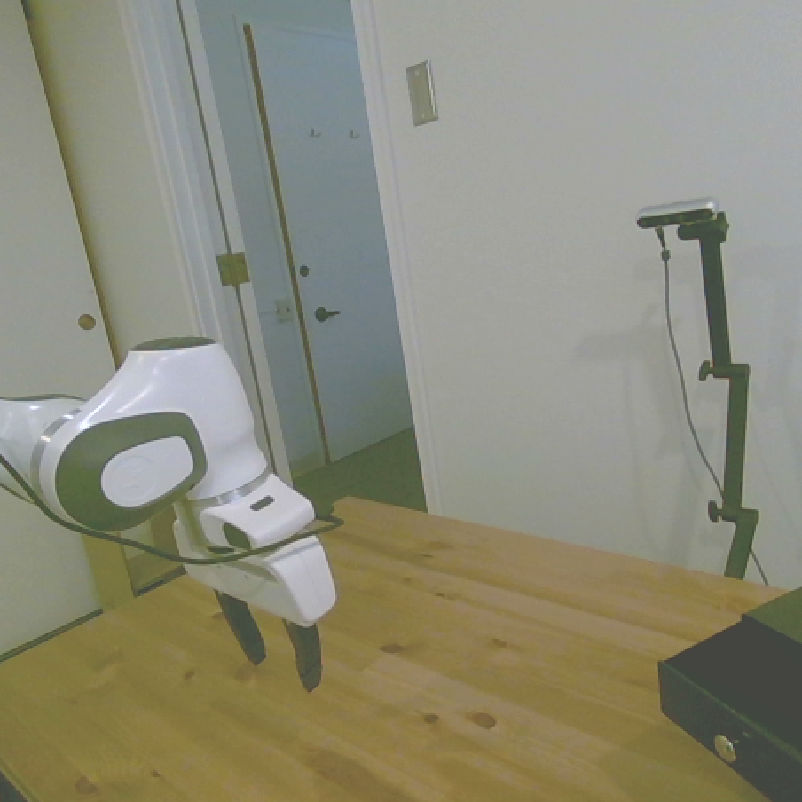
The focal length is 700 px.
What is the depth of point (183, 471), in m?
0.542
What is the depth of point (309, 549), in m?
0.599
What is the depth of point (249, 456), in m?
0.608
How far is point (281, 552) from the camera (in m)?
0.584
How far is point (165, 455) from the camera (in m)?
0.529
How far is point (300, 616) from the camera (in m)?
0.600
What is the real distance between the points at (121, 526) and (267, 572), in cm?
13.6
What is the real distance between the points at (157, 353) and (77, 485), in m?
0.119
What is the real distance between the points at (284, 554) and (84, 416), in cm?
18.9
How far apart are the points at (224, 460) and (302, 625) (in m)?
0.172
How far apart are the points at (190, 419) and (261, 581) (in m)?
0.164
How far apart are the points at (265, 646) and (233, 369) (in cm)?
31.4
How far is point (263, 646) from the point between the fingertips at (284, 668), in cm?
4.1
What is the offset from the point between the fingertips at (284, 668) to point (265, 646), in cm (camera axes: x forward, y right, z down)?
2.8, -2.8, -1.2
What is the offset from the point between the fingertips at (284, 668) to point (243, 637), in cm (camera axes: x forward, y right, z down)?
0.7, -4.3, -2.8
